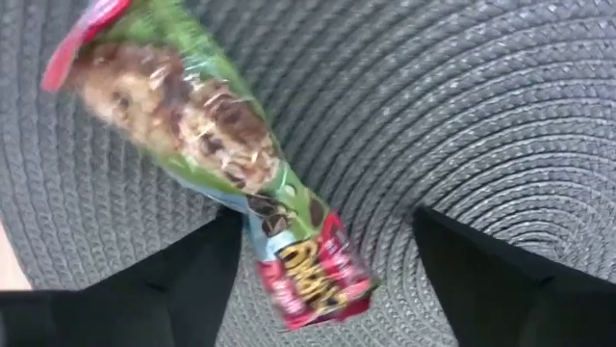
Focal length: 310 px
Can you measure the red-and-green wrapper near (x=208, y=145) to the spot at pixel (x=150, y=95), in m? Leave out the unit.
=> 0.016
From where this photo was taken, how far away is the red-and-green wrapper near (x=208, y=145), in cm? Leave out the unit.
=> 7.1
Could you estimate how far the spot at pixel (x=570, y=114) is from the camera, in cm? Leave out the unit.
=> 9.4
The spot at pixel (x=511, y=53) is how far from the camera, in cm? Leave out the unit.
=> 8.7
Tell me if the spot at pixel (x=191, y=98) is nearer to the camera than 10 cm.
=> yes
